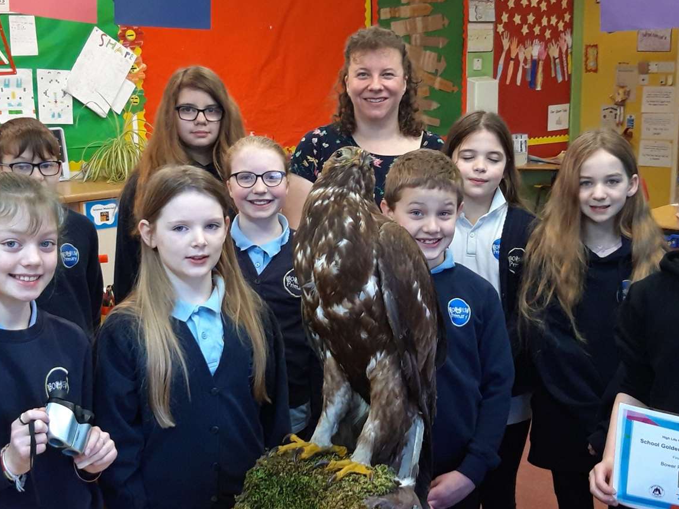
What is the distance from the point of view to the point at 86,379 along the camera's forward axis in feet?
5.70

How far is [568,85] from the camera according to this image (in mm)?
8261

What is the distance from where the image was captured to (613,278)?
2.32 meters

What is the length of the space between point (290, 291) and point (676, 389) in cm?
91

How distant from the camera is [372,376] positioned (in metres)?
1.67

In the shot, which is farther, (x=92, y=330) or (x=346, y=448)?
(x=92, y=330)

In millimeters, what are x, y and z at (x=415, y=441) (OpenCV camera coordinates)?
(148, 367, 1717)

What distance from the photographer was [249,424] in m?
1.86

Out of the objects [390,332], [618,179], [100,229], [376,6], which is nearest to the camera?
[390,332]

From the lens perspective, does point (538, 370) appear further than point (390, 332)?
Yes

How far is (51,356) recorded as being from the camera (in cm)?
166

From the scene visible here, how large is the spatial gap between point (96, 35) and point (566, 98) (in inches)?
187

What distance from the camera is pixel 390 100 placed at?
8.37 feet

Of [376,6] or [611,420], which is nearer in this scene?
[611,420]

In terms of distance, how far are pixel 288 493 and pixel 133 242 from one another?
1.15 meters

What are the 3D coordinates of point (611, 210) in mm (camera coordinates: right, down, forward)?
(706, -115, 2327)

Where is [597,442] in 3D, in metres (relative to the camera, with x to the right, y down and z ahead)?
(0.61, 0.44, 2.09)

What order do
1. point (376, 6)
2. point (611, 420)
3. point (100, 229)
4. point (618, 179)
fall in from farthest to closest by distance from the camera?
point (376, 6)
point (100, 229)
point (618, 179)
point (611, 420)

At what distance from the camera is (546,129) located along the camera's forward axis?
813 cm

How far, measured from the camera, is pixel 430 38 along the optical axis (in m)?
6.93

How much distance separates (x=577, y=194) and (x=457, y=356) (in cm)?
58

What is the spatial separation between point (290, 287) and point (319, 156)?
0.55 meters

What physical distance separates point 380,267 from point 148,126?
4.04 metres
